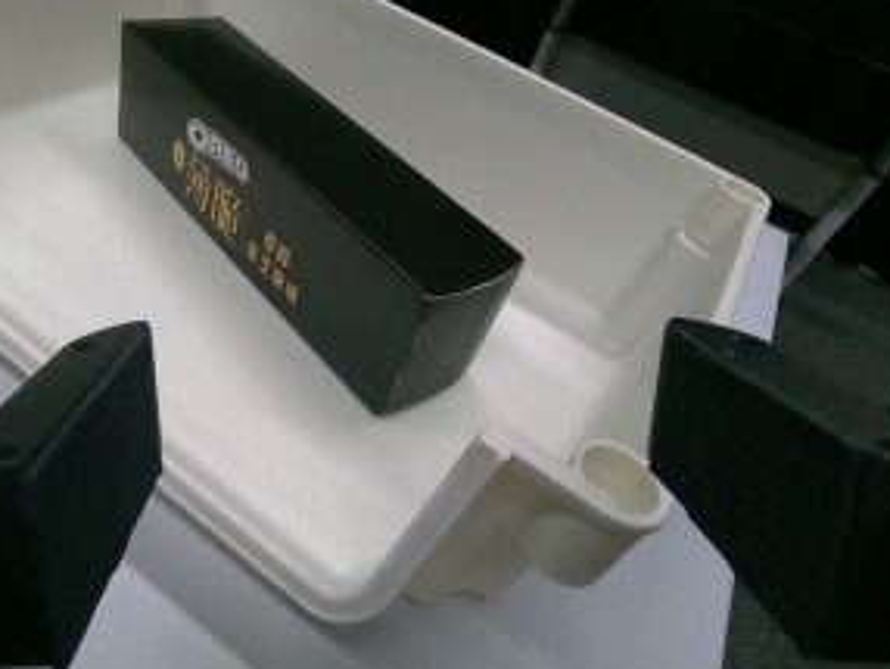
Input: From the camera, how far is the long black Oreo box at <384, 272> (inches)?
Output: around 7.9 in
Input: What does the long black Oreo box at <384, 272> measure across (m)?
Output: around 0.069 m
